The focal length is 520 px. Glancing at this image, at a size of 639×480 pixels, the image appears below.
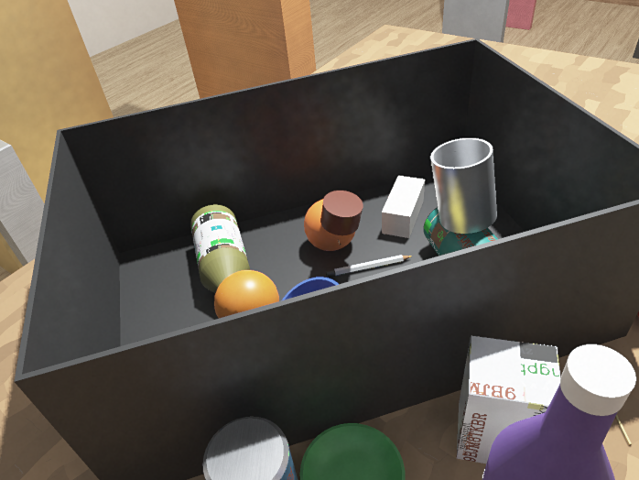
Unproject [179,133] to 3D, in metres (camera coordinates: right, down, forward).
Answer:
(-0.193, -0.148, 0.717)

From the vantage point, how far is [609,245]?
0.49 m

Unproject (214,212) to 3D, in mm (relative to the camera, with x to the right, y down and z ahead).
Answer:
(-153, -39, 755)

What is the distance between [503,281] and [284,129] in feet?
1.35

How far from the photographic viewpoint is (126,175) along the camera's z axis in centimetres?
73.3

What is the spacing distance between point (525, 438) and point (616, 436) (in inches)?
11.72

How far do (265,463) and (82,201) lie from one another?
43.8cm

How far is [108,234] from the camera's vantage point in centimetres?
77.4

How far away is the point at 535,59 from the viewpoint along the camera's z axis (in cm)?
119.5

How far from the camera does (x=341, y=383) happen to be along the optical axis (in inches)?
19.89

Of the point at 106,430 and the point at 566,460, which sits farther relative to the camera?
the point at 106,430

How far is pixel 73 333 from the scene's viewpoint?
0.51m

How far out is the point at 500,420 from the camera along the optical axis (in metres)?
0.46

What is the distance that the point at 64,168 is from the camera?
0.64 meters

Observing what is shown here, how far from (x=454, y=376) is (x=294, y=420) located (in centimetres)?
18.0

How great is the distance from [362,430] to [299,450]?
0.07 metres

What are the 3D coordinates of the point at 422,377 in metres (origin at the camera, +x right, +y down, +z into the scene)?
(0.108, 0.145, 0.544)

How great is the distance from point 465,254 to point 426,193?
1.410ft

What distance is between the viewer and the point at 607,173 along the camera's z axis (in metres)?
0.58
